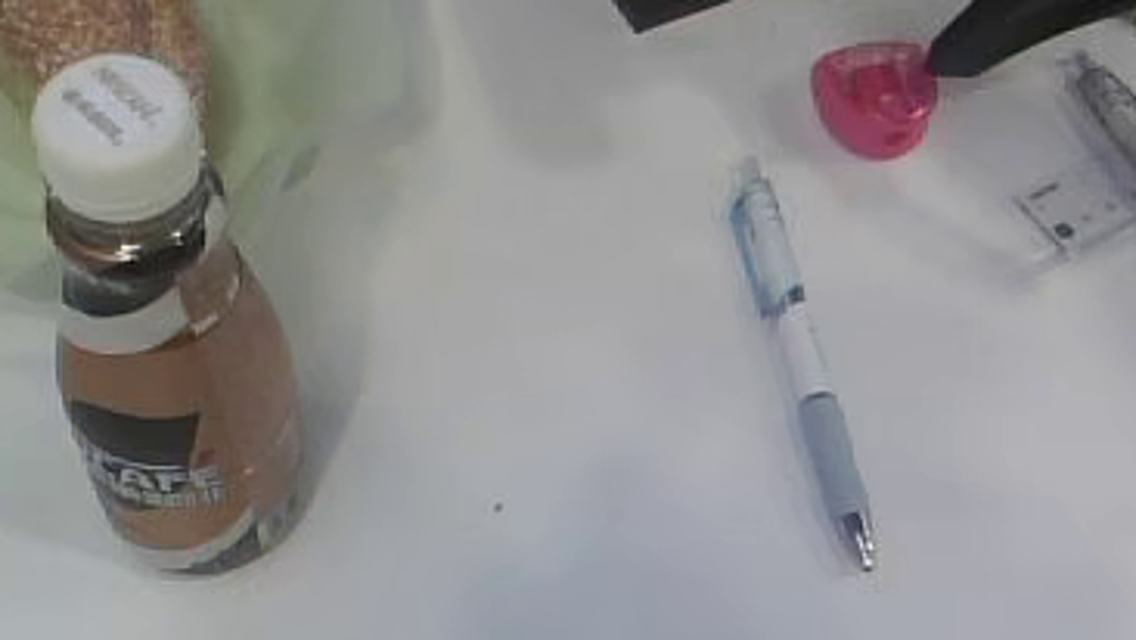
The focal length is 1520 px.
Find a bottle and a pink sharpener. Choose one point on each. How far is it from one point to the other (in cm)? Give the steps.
Bottle: pixel (172, 343), depth ≈ 34.1 cm
Pink sharpener: pixel (870, 88), depth ≈ 50.8 cm
Difference in the image plane ≈ 21.9 cm
Depth difference = 50.8 - 34.1 = 16.7 cm
Distance = sqrt(difference in the image plane^2 + depth difference^2) = sqrt(21.9^2 + 16.7^2) = 27.5 cm
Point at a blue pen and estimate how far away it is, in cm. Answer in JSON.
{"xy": [758, 219], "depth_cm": 48.7}
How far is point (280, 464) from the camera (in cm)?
40.1
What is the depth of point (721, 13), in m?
0.548
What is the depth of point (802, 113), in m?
0.525
